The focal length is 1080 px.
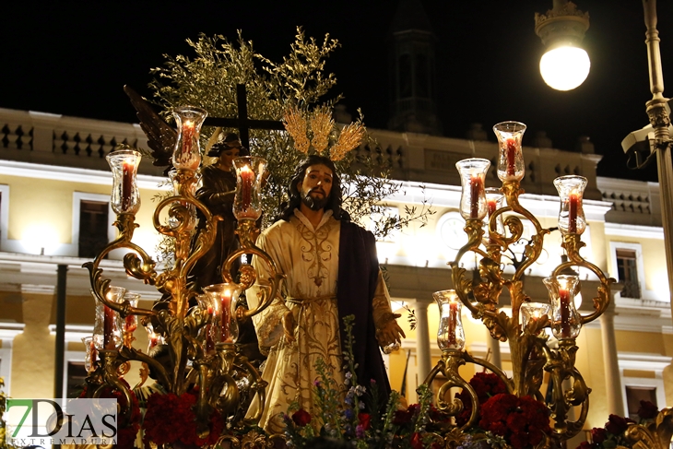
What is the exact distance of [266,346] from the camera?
21.6ft

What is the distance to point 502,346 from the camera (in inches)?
1198

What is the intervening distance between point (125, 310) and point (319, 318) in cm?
126

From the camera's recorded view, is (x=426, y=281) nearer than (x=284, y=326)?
No

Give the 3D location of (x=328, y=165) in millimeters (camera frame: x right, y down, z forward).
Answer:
(-52, -388, 7121)

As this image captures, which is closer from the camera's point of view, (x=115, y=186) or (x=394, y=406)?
(x=394, y=406)

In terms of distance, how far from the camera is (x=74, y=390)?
679 centimetres

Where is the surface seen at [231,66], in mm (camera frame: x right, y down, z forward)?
(-1442, -2173, 14914)

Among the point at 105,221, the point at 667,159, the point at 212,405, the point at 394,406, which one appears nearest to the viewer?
the point at 394,406

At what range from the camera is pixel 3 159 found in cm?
2631

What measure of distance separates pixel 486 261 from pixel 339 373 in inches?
45.8

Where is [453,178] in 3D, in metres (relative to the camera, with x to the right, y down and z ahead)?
(3.23, -1.28, 29.98)

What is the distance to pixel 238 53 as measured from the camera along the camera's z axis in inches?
606

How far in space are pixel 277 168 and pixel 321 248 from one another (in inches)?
244

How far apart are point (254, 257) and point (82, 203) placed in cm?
2102

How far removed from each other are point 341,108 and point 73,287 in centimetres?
806

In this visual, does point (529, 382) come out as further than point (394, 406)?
Yes

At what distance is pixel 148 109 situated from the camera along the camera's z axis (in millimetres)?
8570

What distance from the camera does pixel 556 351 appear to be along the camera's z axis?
6.77 meters

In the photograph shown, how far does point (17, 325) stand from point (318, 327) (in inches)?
795

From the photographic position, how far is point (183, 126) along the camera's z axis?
670 centimetres

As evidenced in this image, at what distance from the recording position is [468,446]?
193 inches

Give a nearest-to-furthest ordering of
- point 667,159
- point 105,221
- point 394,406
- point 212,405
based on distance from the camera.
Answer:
1. point 394,406
2. point 212,405
3. point 667,159
4. point 105,221
